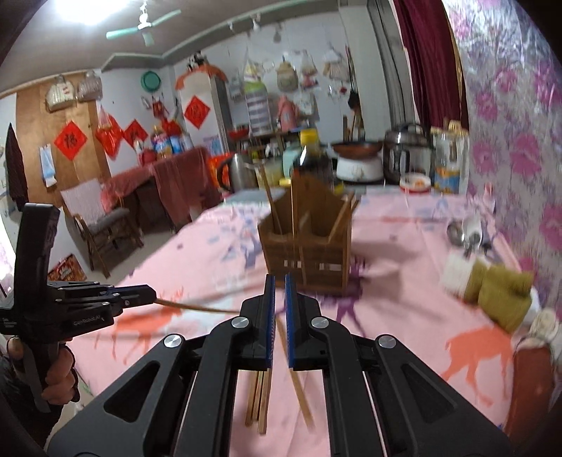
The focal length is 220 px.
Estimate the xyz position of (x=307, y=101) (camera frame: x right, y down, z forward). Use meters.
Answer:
(0.290, -1.377, 2.118)

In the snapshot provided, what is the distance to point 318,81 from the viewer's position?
6.662ft

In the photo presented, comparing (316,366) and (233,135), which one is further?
(233,135)

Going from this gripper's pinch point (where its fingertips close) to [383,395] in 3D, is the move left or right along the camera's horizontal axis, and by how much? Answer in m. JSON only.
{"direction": "right", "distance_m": 0.031}

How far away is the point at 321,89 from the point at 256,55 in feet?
3.11

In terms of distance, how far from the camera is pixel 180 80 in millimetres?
2103

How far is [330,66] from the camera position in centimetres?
188.5

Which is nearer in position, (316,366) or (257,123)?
(316,366)

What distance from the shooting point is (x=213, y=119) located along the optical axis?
2263 millimetres

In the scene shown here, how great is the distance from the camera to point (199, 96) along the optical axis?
2.15 m

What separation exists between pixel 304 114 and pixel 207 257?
7.045 feet

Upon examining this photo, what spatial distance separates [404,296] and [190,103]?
112.42 inches

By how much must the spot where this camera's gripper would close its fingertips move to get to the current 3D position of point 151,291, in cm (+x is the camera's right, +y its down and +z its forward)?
(-13.9, 3.4, 6.4)

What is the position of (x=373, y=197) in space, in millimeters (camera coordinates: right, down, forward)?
(305, -92, 664)

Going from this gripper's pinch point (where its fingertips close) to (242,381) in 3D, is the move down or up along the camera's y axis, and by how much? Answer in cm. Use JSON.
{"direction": "down", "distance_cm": 17.4}

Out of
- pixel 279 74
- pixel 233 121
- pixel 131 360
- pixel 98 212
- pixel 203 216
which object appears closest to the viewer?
pixel 131 360

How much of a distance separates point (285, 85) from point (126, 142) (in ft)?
6.78

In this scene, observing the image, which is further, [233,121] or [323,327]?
[233,121]

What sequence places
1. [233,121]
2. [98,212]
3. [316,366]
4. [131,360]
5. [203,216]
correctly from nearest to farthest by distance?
[316,366], [131,360], [203,216], [98,212], [233,121]

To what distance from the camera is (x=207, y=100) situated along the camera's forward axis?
2155 millimetres

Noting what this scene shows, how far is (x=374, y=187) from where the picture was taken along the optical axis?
2.720 feet

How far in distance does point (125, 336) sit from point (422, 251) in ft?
2.10

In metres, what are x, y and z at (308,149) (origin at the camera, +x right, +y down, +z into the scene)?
(0.050, -0.139, 0.376)

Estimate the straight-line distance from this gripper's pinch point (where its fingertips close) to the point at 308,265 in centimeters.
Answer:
22.5

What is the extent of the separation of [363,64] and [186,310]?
2.46 metres

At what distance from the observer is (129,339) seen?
0.971 ft

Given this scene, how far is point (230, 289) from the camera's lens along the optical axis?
40.0cm
